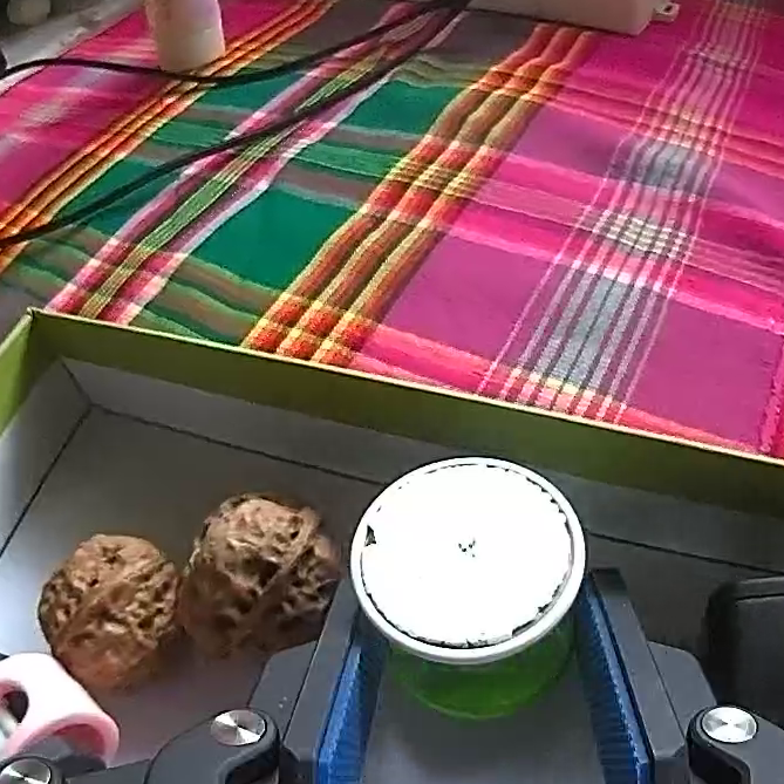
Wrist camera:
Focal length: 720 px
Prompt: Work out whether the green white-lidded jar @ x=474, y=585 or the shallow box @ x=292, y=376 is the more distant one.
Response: The shallow box is further away.

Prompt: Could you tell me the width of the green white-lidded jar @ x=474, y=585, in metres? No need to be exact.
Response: Just about 0.03 metres.

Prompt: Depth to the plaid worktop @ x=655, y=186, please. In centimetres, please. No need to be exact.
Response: It's roughly 21 centimetres from the lens.

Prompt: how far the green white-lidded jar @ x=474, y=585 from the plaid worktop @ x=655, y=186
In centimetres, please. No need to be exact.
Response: Somewhere around 16 centimetres.

